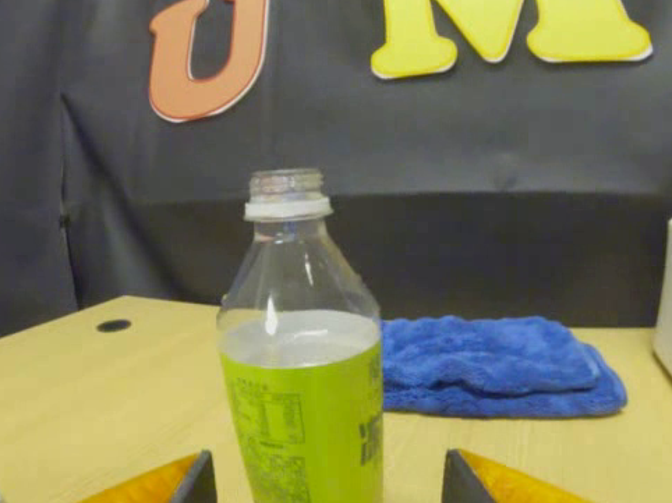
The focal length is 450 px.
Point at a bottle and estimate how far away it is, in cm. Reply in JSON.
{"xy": [300, 326], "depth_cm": 14.2}
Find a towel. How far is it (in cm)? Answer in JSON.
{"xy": [504, 368], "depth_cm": 34.4}
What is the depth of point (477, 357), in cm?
36.9
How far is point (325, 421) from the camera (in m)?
0.142
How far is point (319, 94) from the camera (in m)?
0.602
